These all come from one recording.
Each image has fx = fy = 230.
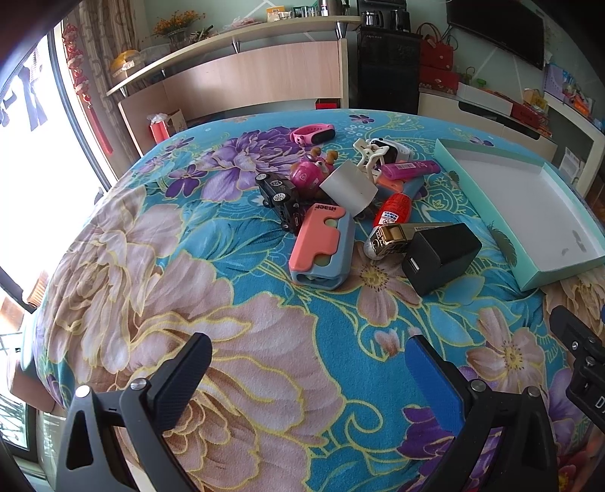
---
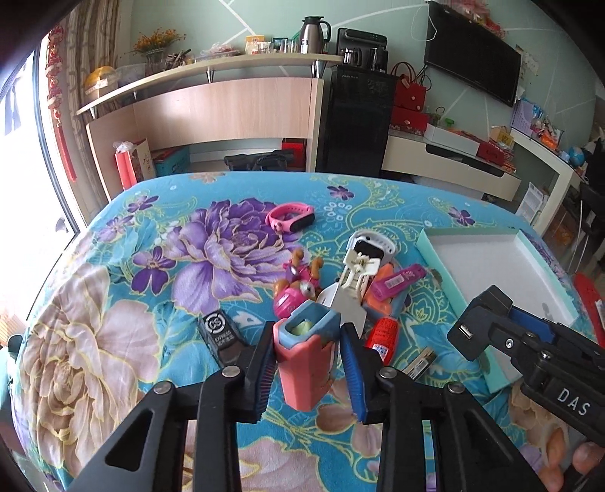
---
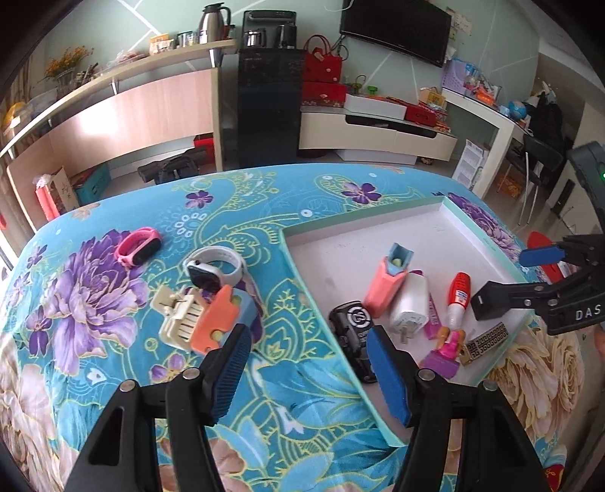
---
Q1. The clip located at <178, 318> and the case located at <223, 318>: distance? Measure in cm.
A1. 4.0 cm

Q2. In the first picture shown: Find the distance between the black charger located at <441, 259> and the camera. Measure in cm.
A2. 12.3 cm

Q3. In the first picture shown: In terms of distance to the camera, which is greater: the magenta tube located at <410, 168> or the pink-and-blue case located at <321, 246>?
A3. the magenta tube

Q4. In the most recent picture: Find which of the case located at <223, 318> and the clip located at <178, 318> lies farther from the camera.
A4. the case

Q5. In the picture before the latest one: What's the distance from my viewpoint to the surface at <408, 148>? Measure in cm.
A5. 114.3 cm

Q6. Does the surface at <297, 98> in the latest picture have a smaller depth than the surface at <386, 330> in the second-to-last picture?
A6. no

